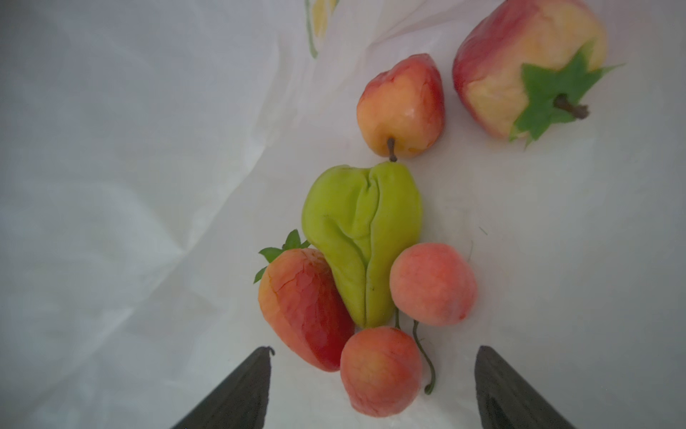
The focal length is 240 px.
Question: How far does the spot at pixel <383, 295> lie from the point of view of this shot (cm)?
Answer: 12.4 cm

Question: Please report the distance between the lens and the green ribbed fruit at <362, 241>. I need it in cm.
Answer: 12.3 cm

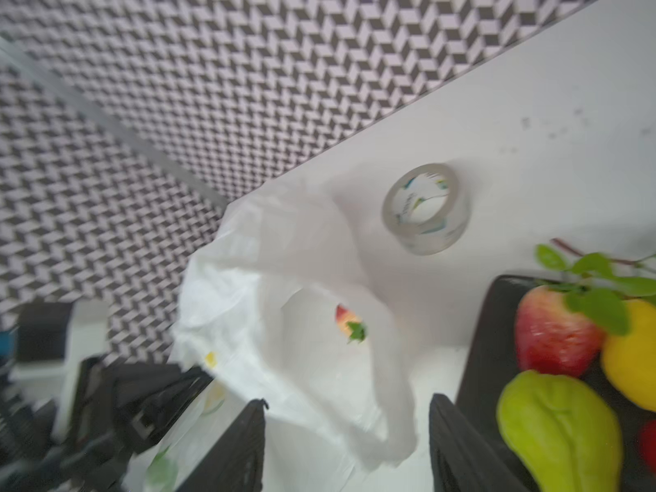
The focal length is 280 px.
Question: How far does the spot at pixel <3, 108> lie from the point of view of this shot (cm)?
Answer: 47.0 cm

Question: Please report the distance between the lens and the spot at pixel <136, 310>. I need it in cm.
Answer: 62.8 cm

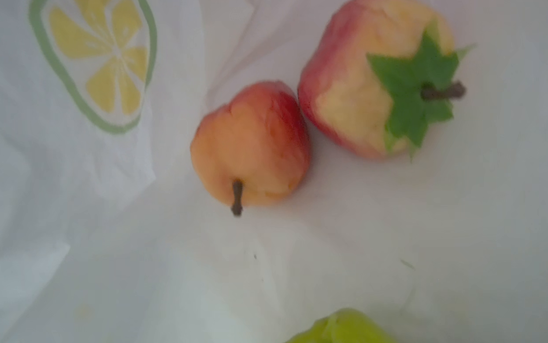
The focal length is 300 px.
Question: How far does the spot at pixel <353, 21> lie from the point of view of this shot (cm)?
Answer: 11.3 cm

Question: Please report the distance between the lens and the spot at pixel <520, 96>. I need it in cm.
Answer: 9.9 cm

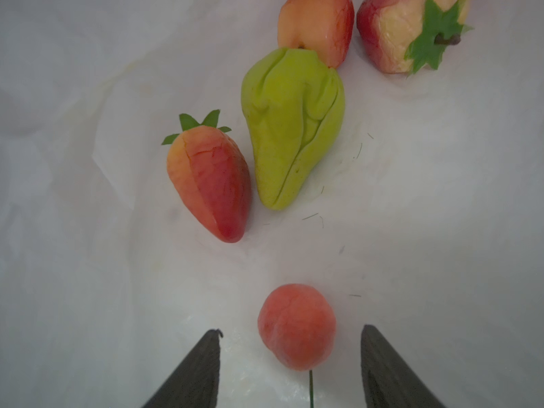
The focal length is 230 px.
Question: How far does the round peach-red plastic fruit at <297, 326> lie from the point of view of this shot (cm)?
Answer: 11.3 cm

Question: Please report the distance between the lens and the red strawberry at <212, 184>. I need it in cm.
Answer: 13.4 cm

